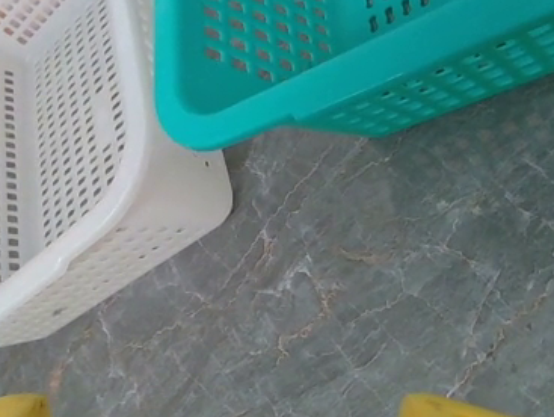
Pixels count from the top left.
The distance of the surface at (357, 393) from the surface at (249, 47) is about 157 mm.
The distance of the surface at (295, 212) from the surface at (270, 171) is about 30 mm.
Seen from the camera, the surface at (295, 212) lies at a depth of 304 mm.
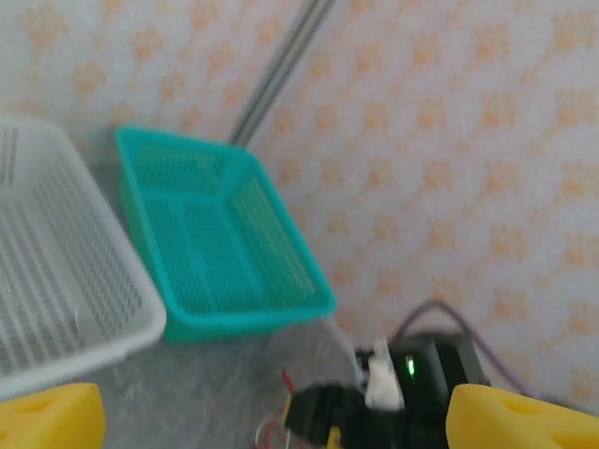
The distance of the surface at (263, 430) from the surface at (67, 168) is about 411 mm.
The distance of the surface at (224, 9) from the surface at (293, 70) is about 197 mm.
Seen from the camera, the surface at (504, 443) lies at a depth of 74 mm.
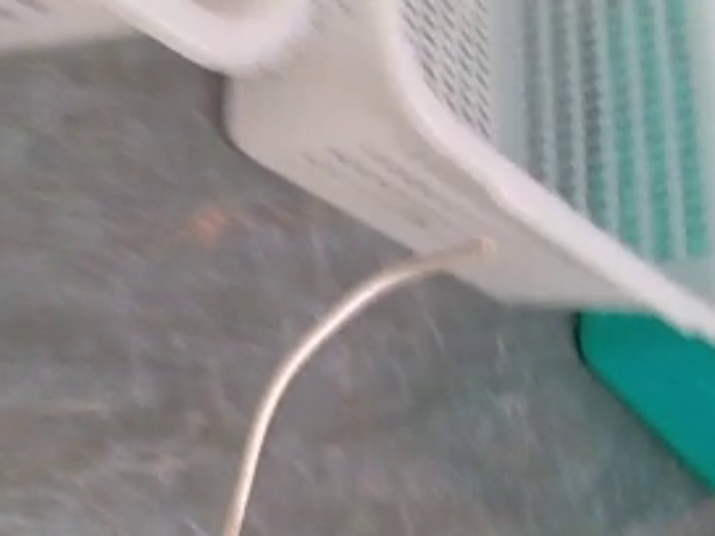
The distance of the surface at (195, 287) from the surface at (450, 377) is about 156 mm.
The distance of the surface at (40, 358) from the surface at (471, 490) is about 232 mm.
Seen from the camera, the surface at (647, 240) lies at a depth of 497 mm.
